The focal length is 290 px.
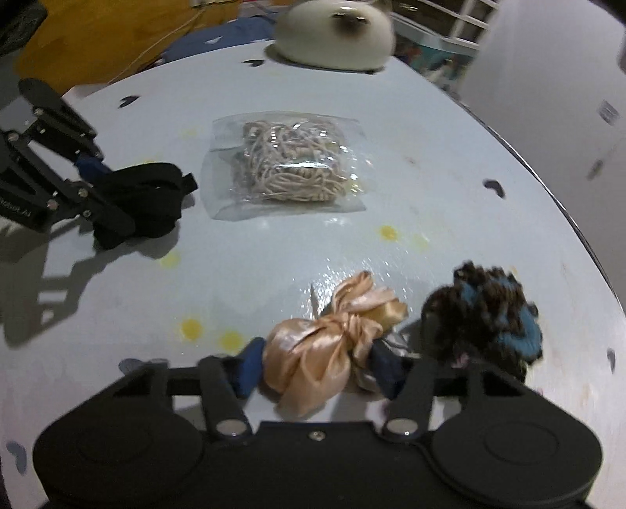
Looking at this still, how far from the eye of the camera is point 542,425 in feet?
0.148

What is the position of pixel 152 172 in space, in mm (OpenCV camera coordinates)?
(-109, -65, 159)

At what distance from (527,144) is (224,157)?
98.6 centimetres

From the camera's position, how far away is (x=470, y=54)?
0.687 meters

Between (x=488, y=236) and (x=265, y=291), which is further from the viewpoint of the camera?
(x=488, y=236)

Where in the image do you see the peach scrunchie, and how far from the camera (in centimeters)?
(329, 345), 12.6 centimeters

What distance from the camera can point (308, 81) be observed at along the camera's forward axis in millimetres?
318

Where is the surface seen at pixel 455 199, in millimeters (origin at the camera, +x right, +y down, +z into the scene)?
(132, -70, 254)

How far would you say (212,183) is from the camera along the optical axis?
0.222 meters

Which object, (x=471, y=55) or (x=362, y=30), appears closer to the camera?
(x=362, y=30)

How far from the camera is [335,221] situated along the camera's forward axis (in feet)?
0.725

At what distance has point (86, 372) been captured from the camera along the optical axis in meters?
0.142

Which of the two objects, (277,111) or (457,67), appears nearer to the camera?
(277,111)

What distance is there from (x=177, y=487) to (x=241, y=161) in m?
0.245

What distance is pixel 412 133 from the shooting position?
29.3cm

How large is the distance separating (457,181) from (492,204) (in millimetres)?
45

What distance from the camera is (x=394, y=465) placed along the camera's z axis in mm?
45

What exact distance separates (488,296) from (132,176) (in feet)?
0.750
